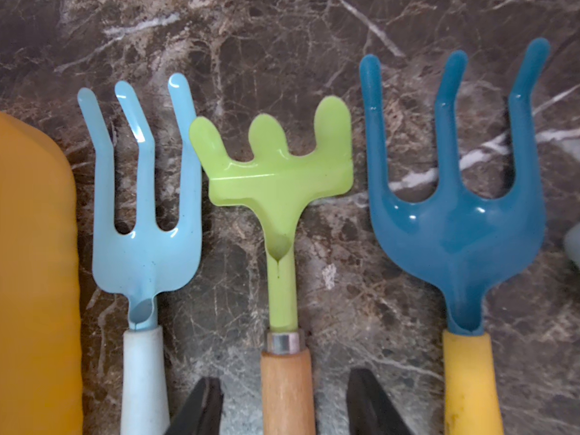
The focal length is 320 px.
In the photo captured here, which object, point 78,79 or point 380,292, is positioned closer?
point 380,292

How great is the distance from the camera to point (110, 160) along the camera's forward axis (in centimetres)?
17.4

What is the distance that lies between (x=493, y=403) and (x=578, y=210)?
86 mm

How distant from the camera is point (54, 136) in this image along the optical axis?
184 mm

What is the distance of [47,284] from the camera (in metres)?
0.146

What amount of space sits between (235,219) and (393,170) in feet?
0.269

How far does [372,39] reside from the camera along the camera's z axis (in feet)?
0.536

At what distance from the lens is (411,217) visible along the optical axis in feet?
0.490

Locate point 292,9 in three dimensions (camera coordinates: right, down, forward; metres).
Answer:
(0.001, -0.102, 0.169)

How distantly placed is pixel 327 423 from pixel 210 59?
0.183 metres

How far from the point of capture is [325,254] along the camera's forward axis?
0.161m

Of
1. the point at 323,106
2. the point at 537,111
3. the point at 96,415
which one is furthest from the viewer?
the point at 96,415

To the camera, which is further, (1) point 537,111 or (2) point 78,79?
(2) point 78,79

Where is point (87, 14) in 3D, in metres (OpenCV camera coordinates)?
(-0.122, -0.114, 0.186)

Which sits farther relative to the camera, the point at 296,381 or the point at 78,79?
the point at 78,79

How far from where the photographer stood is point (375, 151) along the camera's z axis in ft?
0.504

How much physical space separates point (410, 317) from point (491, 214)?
0.184 ft

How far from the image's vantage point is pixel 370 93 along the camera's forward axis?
149mm

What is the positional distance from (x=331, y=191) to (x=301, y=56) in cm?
6.8

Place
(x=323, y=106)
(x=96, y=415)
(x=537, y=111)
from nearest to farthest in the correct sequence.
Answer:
(x=323, y=106)
(x=537, y=111)
(x=96, y=415)

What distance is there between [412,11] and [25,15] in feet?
0.752

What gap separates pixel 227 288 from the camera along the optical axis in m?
0.166

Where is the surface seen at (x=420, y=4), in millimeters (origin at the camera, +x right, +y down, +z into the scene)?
(64, -98, 161)
